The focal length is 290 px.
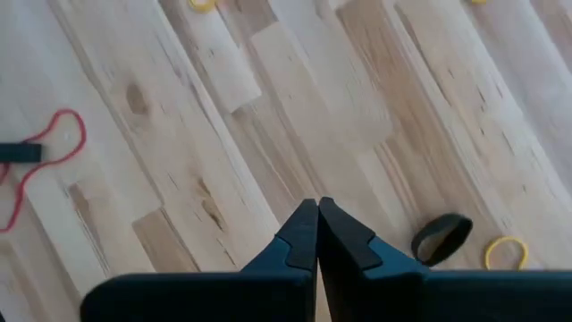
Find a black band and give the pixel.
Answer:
[440,236]

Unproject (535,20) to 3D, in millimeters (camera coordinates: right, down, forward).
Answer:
(193, -112, 227)

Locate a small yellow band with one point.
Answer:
(506, 253)

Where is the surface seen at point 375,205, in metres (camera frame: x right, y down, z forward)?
(0.073, 0.038, 0.251)

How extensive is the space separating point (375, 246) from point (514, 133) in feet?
0.774

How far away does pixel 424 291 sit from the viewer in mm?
36

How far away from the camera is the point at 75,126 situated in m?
0.283

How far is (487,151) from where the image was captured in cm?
23.7

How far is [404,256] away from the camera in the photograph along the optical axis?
2.51 inches

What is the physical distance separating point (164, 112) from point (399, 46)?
0.713 ft

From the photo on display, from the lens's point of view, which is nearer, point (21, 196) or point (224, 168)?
point (224, 168)

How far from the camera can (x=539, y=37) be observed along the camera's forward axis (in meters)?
0.228

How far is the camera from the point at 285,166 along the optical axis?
25.9 centimetres

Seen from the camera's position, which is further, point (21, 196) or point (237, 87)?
point (21, 196)

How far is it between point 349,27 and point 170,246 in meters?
0.258

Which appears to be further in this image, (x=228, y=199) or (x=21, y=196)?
(x=21, y=196)

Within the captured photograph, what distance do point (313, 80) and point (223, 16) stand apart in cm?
10.0

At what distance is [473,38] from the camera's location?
234mm

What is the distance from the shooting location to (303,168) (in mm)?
257
